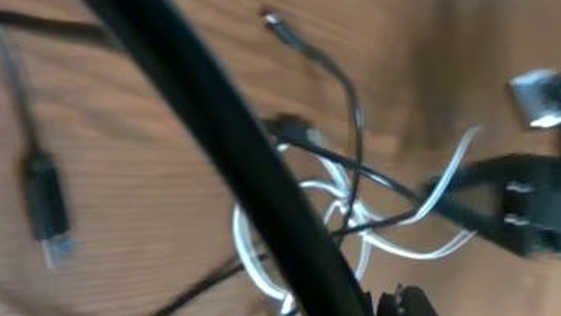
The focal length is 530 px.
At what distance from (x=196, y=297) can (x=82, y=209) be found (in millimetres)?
90

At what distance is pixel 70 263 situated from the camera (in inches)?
10.13

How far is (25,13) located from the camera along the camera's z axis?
224mm

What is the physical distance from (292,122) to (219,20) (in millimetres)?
84

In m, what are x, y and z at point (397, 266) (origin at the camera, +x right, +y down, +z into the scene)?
(0.106, 0.098, 0.473)

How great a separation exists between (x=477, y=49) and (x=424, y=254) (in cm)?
21.6

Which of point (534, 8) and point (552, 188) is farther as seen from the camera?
point (534, 8)

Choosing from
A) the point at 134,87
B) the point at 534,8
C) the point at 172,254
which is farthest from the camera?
the point at 534,8

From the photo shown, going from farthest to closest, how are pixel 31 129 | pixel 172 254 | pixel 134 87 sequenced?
pixel 172 254 → pixel 134 87 → pixel 31 129

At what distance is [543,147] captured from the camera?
715 mm

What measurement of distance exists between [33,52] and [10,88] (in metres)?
0.02

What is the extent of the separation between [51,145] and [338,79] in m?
0.19

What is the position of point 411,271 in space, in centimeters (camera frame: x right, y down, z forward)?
(12.5, 10.8, 49.7)

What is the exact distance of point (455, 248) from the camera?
0.56 m

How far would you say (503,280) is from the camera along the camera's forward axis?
70.3 cm

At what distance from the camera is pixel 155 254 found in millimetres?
288

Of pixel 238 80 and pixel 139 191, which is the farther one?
pixel 238 80

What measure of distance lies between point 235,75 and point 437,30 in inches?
9.13

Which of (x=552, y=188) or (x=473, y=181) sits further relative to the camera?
(x=473, y=181)

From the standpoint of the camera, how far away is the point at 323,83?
14.01 inches

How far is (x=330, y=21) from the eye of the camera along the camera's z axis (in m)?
0.35

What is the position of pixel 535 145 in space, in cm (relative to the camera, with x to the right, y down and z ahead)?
(35.9, -1.6, 70.0)

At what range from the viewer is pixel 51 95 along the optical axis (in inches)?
9.32
